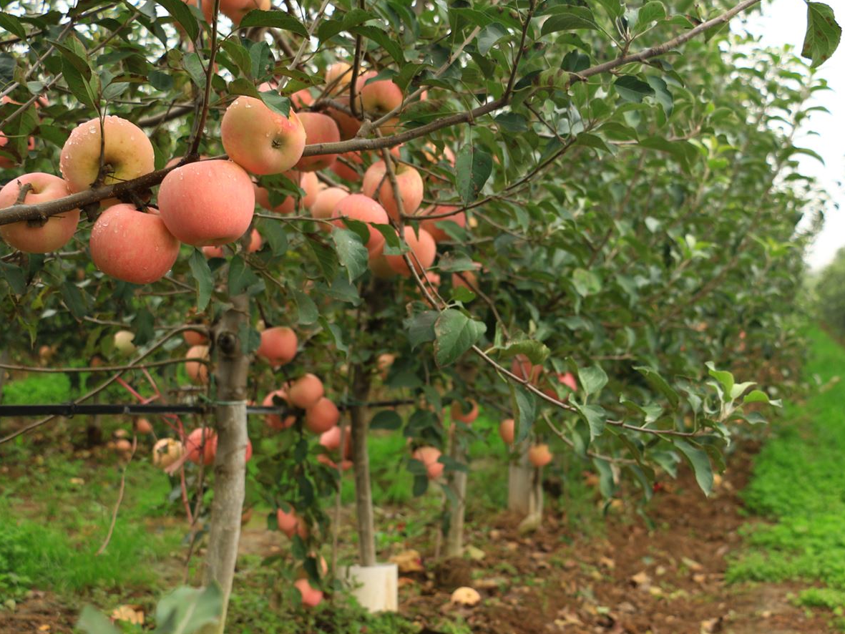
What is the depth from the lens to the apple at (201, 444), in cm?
249.0
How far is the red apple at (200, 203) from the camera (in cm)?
111.8
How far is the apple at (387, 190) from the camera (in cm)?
176.3
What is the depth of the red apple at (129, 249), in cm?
112.7
